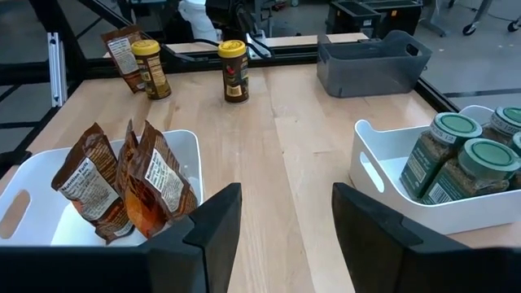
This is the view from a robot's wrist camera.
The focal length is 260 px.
> Check the distance from my fingertips to the taco seasoning packet at column 159, row 182. Tell me briefly.
Estimated at 17.8 cm.
